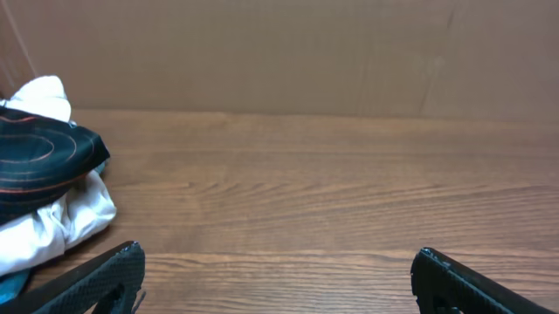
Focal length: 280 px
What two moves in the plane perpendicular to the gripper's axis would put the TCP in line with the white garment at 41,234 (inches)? left by 7.9 inches, down by 3.5 inches
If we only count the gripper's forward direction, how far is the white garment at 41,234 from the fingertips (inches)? 4.4 inches
